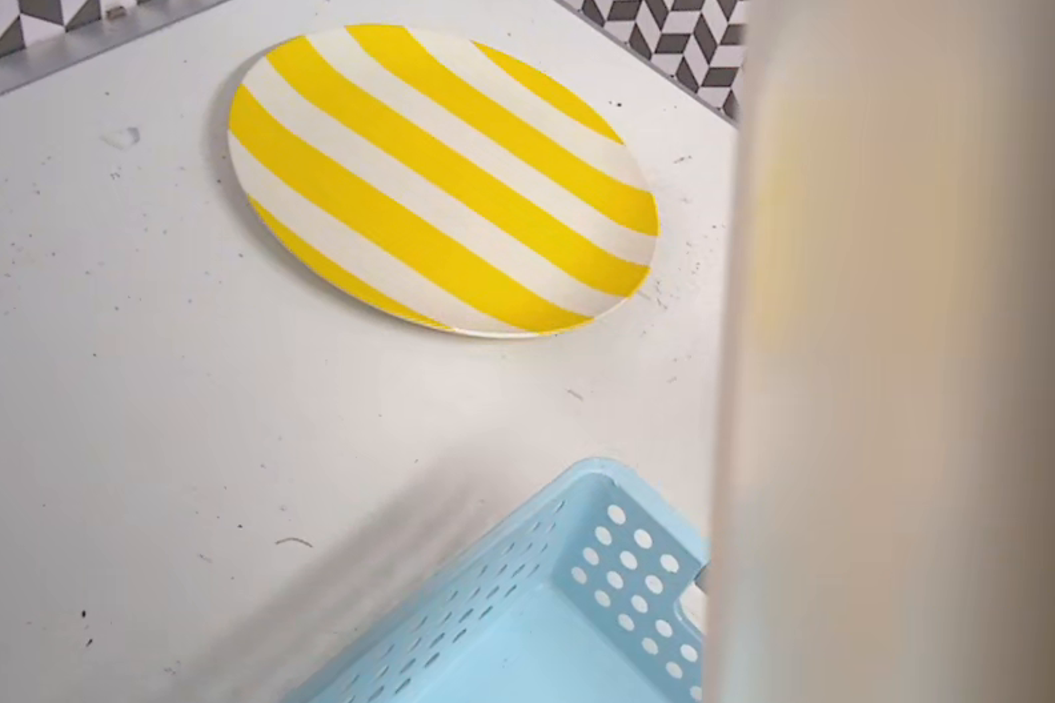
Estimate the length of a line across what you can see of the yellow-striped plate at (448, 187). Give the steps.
True size ~ 26.8 cm
Edges: (233, 102), (650, 260)
Size in the image = sqrt((650 - 233)**2 + (260 - 102)**2) = 446 px
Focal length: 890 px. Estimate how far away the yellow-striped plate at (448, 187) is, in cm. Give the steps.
Depth = focal length * true size / size in the image = 890 * 26.8 / 446 = 53.5 cm
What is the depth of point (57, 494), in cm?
36.9
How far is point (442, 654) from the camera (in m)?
0.385
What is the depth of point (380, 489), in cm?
42.6
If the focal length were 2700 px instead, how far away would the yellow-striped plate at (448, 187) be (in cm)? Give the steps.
Depth = focal length * true size / size in the image = 2700 * 26.8 / 446 = 162.2 cm
